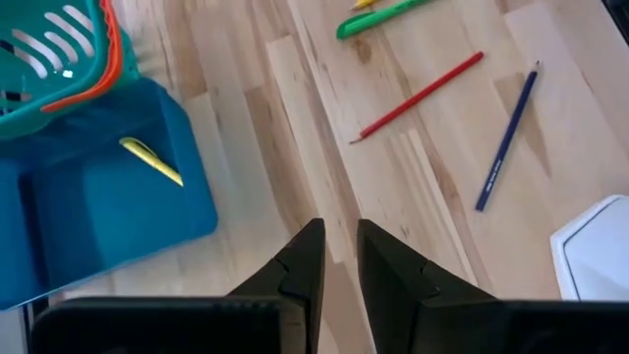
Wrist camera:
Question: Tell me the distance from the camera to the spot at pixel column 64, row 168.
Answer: About 42.3 cm.

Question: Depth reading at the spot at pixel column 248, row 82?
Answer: Roughly 40.0 cm.

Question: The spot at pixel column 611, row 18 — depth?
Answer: Roughly 33.9 cm from the viewpoint.

